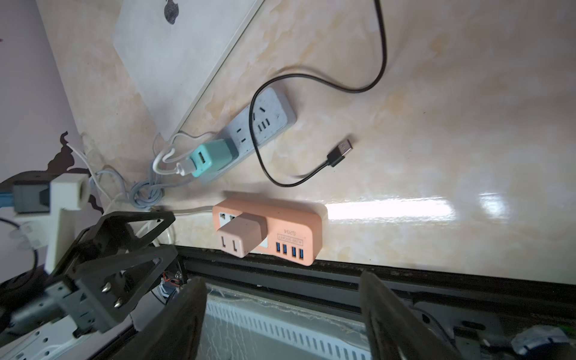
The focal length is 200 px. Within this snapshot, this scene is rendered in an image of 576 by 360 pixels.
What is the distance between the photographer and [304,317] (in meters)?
0.29

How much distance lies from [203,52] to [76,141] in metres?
0.60

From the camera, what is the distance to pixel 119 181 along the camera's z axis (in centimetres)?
49.5

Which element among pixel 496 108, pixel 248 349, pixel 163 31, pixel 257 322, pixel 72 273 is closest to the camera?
pixel 496 108

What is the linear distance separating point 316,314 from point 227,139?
0.25m

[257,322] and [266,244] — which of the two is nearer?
[266,244]

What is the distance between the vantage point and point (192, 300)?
0.08m

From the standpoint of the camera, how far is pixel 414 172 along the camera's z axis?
0.635 feet

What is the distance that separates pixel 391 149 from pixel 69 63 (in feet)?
2.52

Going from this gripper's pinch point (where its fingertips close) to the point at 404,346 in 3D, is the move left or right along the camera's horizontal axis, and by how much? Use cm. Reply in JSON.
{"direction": "right", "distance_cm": 3.8}

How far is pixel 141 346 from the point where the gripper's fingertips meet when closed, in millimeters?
56

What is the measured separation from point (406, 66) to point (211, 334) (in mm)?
553

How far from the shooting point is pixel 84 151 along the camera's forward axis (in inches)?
23.11

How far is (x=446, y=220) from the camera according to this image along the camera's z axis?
0.619ft

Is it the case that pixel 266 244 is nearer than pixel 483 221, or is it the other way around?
pixel 483 221

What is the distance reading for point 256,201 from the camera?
0.976 feet

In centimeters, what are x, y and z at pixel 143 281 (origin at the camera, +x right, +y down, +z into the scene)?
(-15.3, 10.8, 22.1)

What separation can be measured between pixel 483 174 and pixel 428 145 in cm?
4.6

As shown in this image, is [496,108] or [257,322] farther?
[257,322]

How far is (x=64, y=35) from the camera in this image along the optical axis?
503mm

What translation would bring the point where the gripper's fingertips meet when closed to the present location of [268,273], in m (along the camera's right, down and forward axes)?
(-0.022, 0.092, 0.222)

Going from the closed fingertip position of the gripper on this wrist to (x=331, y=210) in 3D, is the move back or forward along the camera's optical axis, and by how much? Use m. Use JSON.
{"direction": "forward", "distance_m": 0.148}

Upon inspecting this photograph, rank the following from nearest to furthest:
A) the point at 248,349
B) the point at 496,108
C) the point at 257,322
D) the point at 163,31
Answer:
the point at 496,108
the point at 163,31
the point at 257,322
the point at 248,349

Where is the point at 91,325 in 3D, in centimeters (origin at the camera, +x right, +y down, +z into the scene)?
(-19.3, 14.1, 20.4)

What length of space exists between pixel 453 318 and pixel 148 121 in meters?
0.52

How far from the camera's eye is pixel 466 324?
189mm

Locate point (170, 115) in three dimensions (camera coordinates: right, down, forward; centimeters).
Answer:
(-18.6, -9.3, 33.5)
